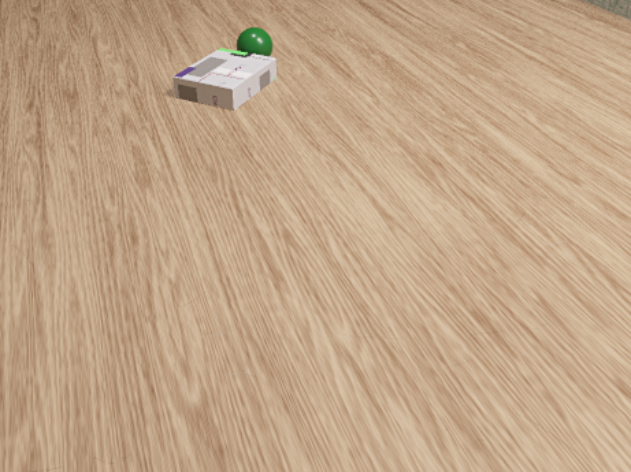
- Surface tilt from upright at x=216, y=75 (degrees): 90 deg
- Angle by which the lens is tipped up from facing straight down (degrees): 53 deg
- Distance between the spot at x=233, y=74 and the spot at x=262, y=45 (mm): 80mm
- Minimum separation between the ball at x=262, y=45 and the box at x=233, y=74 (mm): 8mm
